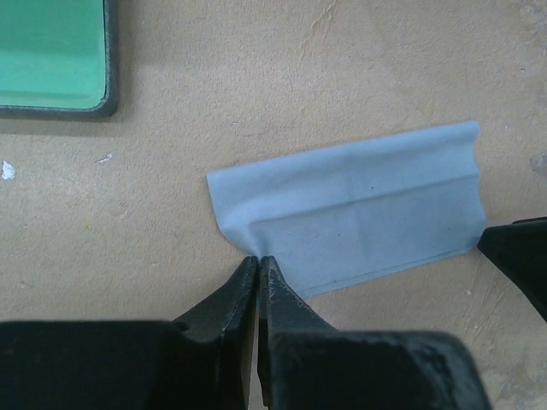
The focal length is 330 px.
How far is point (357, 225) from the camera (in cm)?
16.2
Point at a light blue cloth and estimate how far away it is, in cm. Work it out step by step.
Location: (348, 213)
Edge pixels: (341, 146), (369, 278)
Size in pixels = √((369 - 341)² + (278 - 146)²) = 135 px
True size ≈ 6.7 cm
Distance = focal length · true size / size in pixels = 330 · 6.7 / 135 = 16.4 cm
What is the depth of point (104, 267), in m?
0.140
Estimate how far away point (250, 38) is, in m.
0.149
